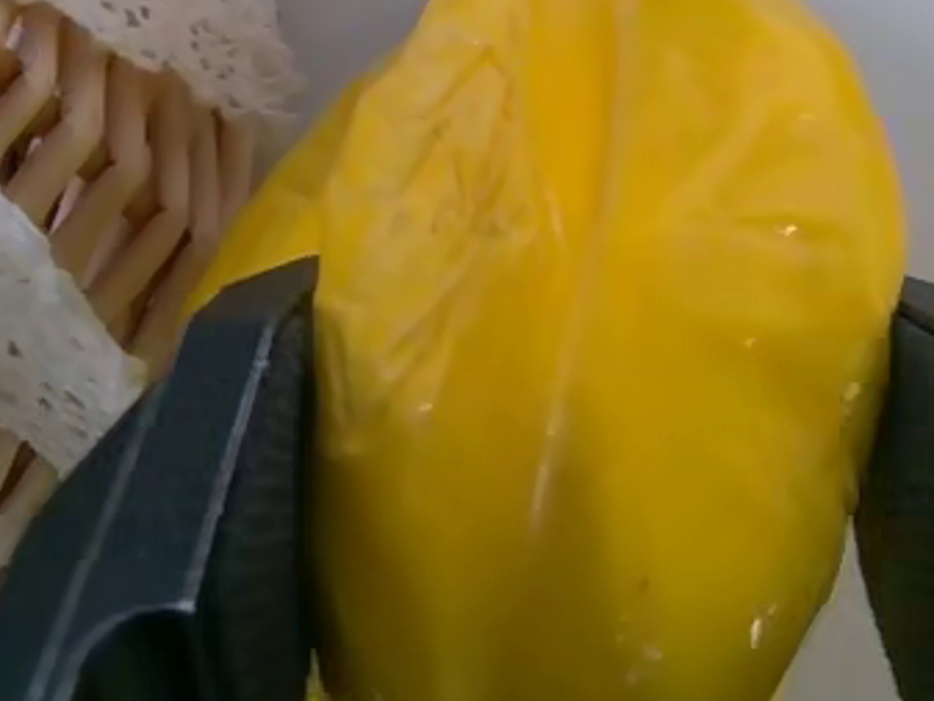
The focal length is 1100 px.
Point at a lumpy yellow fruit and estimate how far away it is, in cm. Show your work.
Pixel: (600, 220)
Edge pixels: (315, 354), (864, 453)
Size in the image = sqrt((864 - 315)^2 + (453 - 354)^2) = 558 px
Actual size: about 4.0 cm
Depth = focal length * actual size / size in the image = 1100 * 4.0 / 558 = 7.9 cm
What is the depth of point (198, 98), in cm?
13.0
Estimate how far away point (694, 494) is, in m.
0.070
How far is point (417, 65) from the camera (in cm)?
8.8
